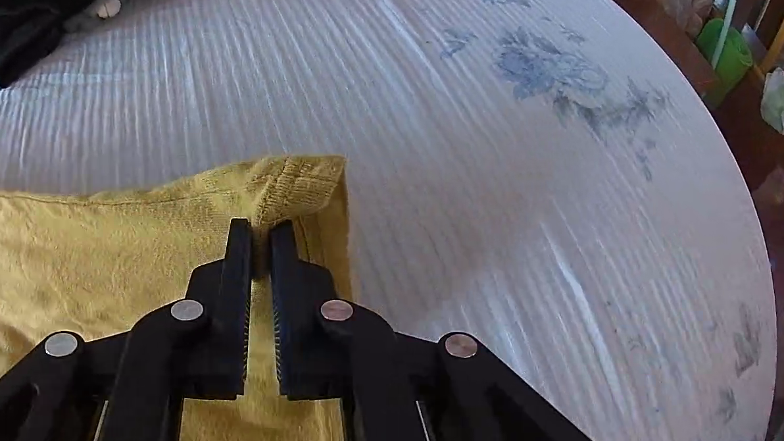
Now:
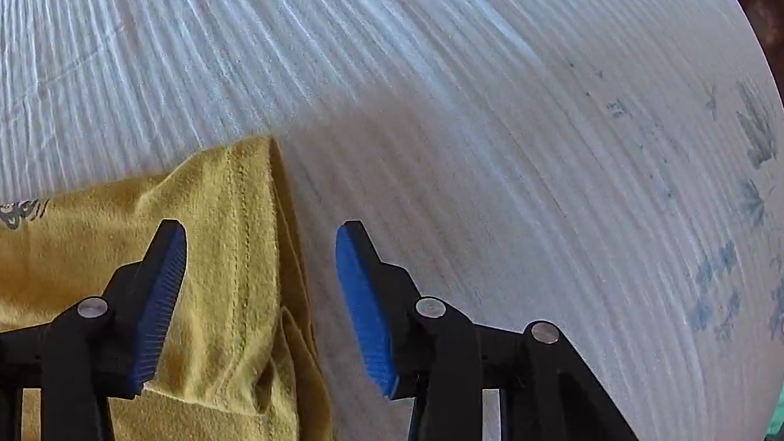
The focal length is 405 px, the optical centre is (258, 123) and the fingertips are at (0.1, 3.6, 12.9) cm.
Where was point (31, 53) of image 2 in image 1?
[113, 174]
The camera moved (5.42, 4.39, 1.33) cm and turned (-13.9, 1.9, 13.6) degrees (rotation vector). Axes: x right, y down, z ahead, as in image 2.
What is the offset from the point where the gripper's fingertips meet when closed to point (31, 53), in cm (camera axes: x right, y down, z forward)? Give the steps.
In image 1: (113, 174)
Lens distortion: too large to triangulate
Depth by eye ≈ 24.0 cm
Right of the camera ≈ -15.4 cm
Down from the camera ≈ -4.7 cm
From the fingertips = (right, down, depth) - fingertips = (-15.4, -4.7, 24.0) - (0.1, 3.6, 12.9) = (-15.5, -8.3, 11.1) cm
If I closed now, would that point be between the fingertips? no
